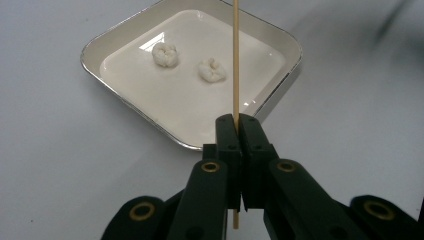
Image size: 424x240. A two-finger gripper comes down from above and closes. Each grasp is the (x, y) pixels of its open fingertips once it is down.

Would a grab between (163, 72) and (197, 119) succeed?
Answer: No

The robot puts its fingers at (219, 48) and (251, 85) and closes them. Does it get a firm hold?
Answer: No

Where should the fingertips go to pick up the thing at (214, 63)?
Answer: [[186, 72], [238, 76]]

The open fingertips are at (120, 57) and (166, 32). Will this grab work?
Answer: No

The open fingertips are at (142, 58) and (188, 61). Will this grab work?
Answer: Yes

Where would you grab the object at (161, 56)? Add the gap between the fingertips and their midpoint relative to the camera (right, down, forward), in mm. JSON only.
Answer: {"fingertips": [[140, 63], [189, 57]], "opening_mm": 44, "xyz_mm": [-43, -54, 198]}

